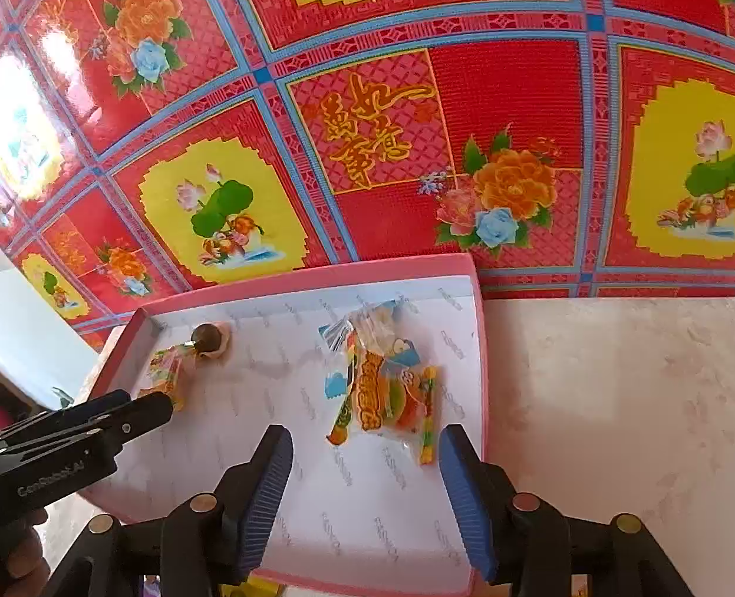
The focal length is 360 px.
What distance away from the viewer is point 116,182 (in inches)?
8.04

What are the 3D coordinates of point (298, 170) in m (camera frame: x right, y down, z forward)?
(-0.037, -0.070, 0.187)

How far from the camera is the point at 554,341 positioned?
18.5 cm

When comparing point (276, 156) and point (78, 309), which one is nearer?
point (276, 156)

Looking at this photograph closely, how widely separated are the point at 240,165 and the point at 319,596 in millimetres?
226

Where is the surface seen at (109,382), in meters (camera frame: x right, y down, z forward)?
(-0.220, 0.065, 0.246)

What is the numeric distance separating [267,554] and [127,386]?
0.20m

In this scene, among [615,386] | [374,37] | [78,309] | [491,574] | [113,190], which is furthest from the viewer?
[78,309]

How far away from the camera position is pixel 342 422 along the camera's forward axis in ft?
0.47

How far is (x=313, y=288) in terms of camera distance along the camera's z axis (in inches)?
9.67

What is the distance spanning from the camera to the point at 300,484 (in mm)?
167

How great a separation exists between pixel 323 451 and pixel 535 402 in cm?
11.3

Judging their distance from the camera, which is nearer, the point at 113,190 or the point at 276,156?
the point at 276,156

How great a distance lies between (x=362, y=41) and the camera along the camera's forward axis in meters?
0.13

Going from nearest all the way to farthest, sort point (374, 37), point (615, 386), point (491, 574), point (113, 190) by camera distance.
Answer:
point (491, 574) < point (374, 37) < point (615, 386) < point (113, 190)

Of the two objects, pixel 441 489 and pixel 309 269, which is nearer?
pixel 441 489

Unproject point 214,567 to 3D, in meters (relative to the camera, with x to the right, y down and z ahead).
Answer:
(-0.032, 0.054, 0.054)

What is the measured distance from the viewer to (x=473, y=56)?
0.413ft

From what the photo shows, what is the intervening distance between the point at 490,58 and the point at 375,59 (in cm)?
5.0

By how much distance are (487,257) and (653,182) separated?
109mm

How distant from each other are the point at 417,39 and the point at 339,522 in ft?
0.72

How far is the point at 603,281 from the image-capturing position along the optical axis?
0.20 m

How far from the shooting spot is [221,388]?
0.23 m
